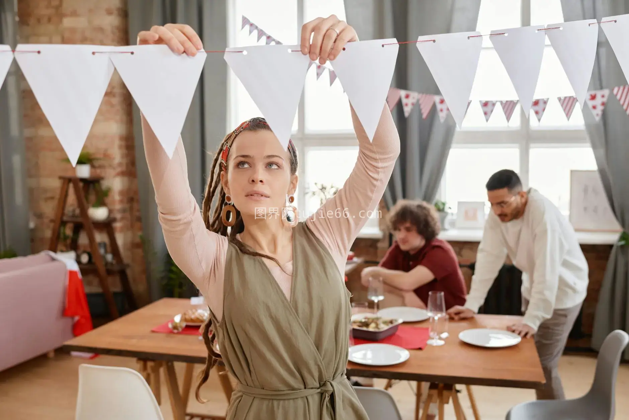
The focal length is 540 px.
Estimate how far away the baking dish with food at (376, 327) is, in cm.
232.2
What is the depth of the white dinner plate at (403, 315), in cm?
267.4
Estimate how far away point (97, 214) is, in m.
4.668
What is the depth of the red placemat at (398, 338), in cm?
229.3
